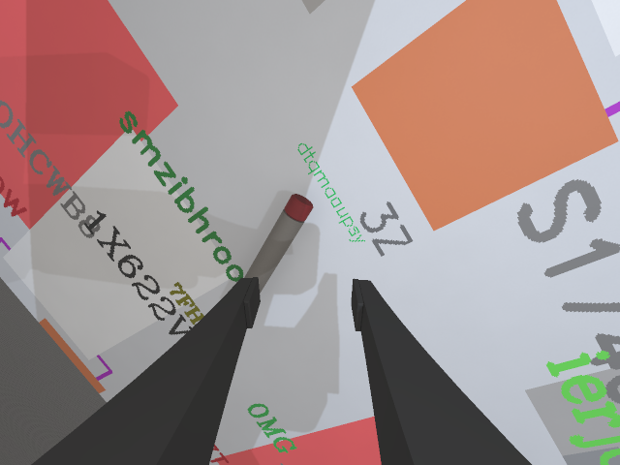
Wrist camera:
[request] State the lateral offset of the marker seen at [280, 238] with respect to the gripper tips.
[reply] Left by 0.015 m
[request] In gripper coordinates, how is the spot at pixel [615, 333] offset from the fingertips?
[reply] Right by 0.148 m, then down by 0.032 m, then forward by 0.014 m
[request] Fingertips to the spot at pixel [502, 272]: how far?
[reply] About 0.099 m
[request] Does the end effector need a leftward or rightward shift to align with the spot at pixel [557, 402]?
[reply] Right
[request] Going 0.03 m along the direction the fingers point: short of the spot at pixel [557, 402] still?
[reply] No
[request] What's the depth to the marker seen at [280, 238]?
[reply] About 0.142 m
[request] How far vertically does the marker seen at [280, 238] sit from the gripper's forward line, in the gripper's own frame?
[reply] Up by 0.005 m
[request] How far above or below the gripper's pointing line is the spot at pixel [557, 402] in the wrist camera image?
[reply] Down by 0.078 m
